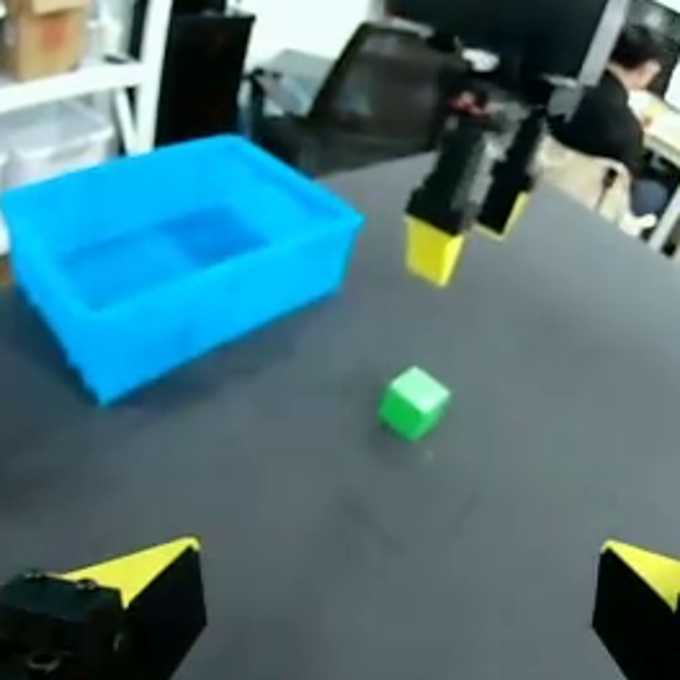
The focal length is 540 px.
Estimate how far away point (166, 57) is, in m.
1.37
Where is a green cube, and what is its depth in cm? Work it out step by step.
Location: (413, 403)
Endpoints: (390, 426), (436, 381)
Span in pixels = sqrt((436 - 390)^2 + (426 - 381)^2) = 64 px
Real span: about 4.1 cm
Distance = focal length * real span / span in pixels = 540 * 4.1 / 64 = 34.6 cm
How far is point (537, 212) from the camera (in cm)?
71.5
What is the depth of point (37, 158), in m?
1.13
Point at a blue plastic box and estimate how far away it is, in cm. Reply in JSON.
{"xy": [150, 258], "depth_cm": 39.8}
